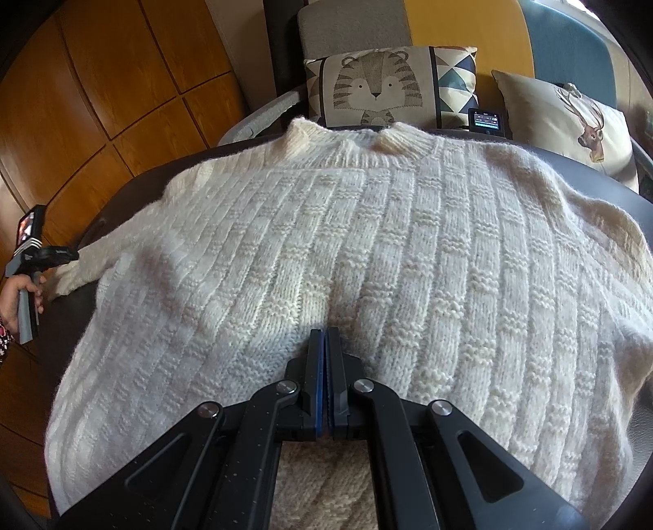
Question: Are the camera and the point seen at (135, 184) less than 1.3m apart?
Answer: yes

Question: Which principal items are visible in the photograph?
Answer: Sweater, cushions, seat, wooden panelling, handheld device, gripper

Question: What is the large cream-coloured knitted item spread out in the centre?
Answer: It is a knitted sweater.

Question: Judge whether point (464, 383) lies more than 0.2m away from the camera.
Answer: no

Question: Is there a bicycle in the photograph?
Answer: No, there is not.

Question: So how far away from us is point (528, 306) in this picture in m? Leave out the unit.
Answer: 0.103

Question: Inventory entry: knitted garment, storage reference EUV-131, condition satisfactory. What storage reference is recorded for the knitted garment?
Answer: The recorded storage reference is EUV-131.

